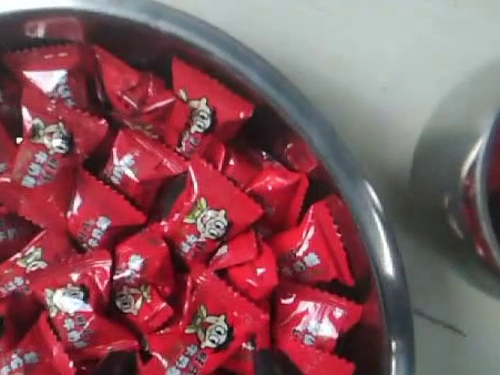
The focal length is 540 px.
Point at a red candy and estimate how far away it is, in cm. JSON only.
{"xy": [313, 316], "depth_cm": 18.4}
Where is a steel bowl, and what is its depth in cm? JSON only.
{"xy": [142, 30], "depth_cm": 16.6}
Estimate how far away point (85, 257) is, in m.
0.193
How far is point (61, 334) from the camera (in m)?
0.191
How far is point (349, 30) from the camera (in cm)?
18.7
